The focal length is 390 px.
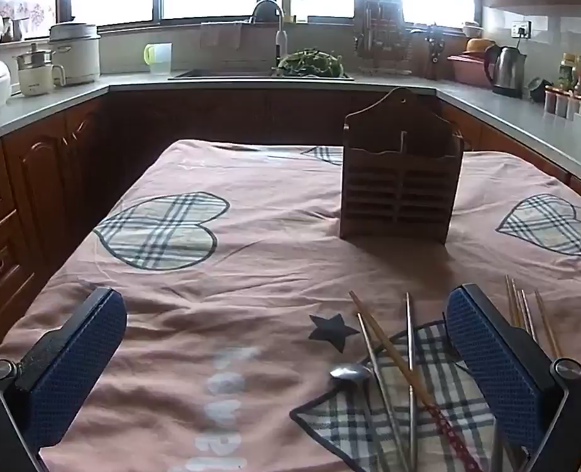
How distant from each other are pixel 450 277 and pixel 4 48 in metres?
1.964

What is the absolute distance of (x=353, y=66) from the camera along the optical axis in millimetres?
1879

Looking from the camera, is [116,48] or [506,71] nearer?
[506,71]

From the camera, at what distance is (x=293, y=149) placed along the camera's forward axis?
0.815 m

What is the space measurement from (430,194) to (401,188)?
0.125 feet

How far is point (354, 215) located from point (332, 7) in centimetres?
197.0

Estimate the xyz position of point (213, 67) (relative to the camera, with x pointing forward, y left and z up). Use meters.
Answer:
(1.948, 0.424, 0.910)

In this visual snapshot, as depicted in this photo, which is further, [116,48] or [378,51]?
[116,48]

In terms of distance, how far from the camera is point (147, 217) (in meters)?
0.519

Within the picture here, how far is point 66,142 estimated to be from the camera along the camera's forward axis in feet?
4.065

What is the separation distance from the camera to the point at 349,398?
0.278 meters

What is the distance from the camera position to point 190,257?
1.441 feet

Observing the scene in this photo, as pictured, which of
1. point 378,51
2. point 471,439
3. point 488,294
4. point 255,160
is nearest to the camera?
point 471,439

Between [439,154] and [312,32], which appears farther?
[312,32]

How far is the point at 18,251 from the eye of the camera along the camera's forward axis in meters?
1.022

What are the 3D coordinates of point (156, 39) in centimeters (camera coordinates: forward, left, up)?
(189.6, 76.2, 109.0)

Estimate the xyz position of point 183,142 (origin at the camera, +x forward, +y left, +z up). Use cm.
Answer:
(81.7, 23.7, 20.1)

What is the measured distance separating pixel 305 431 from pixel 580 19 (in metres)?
1.710

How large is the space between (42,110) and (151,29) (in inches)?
43.77

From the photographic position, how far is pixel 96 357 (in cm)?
8.9

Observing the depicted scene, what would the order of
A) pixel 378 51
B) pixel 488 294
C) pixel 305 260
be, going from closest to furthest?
pixel 488 294 → pixel 305 260 → pixel 378 51

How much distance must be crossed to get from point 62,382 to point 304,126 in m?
1.586

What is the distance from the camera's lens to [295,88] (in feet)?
4.889
